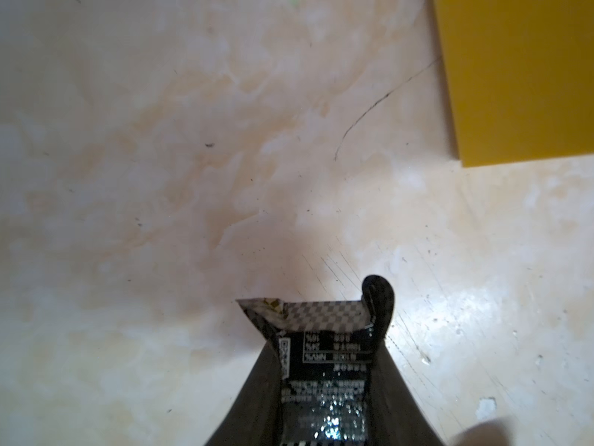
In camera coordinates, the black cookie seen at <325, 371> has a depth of 7.1 centimeters.
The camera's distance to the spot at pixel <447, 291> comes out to 12.8 centimeters.
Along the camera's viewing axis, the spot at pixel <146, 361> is 13.2 centimeters out.
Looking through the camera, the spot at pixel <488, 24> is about 8.2 centimeters away.
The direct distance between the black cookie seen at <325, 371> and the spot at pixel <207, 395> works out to 9.3 centimeters.
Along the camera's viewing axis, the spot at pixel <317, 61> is 11.4 centimeters out.
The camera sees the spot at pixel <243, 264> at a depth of 12.6 centimeters.
